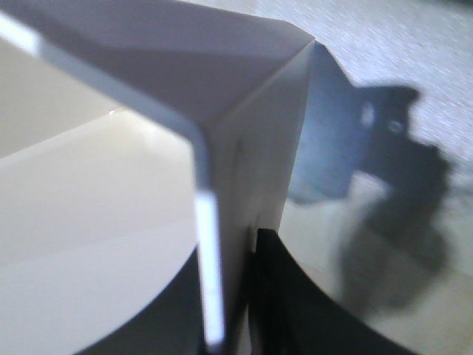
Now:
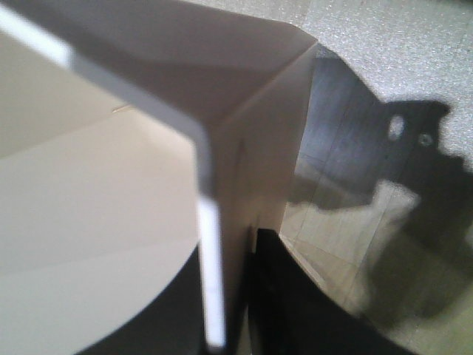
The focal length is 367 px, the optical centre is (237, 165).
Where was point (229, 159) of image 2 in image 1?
moved
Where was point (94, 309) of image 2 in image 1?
out of view
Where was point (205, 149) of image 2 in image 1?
moved
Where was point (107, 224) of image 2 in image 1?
[9, 258]
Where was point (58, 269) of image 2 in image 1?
out of view
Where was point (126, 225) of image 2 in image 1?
[32, 258]
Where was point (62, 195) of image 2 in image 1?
out of view
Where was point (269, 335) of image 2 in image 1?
on the gripper
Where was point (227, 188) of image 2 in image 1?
moved
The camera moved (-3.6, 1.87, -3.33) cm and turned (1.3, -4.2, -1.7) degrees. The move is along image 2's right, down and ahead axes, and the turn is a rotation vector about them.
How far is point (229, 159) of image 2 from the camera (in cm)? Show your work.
Match in image 1: it moved, so can't triangulate
Estimated depth: about 7.2 cm
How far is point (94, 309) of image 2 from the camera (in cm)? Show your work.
Match in image 1: out of view, so can't triangulate
Estimated depth: about 23.3 cm
